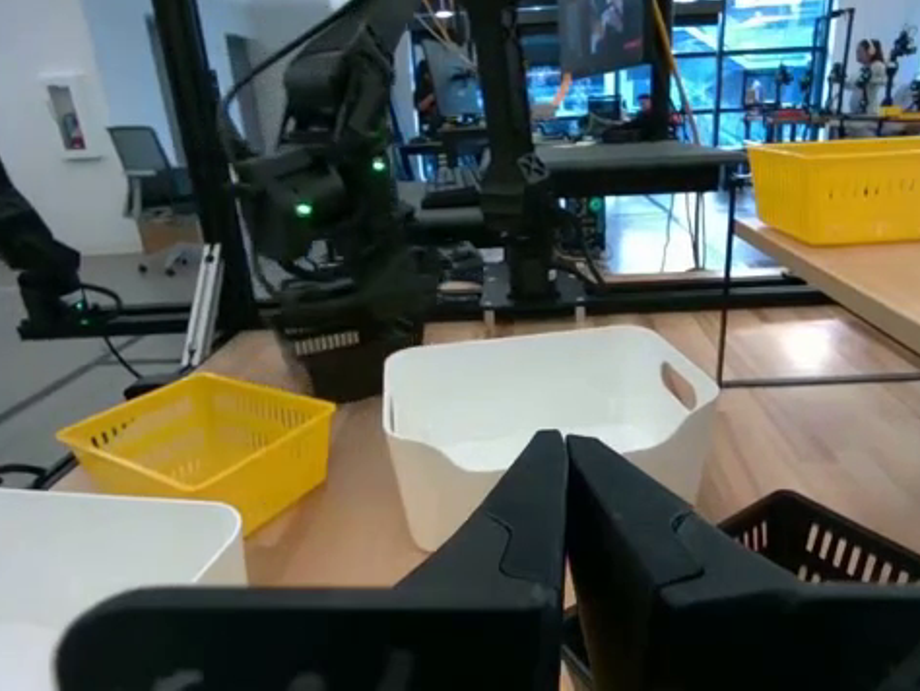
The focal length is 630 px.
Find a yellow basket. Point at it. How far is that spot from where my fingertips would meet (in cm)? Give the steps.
Where the fingertips would meet: at (570, 453), depth ≈ 10.9 cm
Yellow basket: at (218, 439), depth ≈ 49.6 cm
Forward = object depth - fingertip depth = 49.6 - 10.9 = 38.7 cm
Right of the fingertips ≈ -24.1 cm
Down from the fingertips ≈ 5.6 cm
Straight-line distance = √(forward² + right² + down²) = √(38.7² + (-24.1)² + 5.6²) = 45.9 cm
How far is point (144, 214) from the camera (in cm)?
360.3
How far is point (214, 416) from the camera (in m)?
0.50
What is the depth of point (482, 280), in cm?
88.6
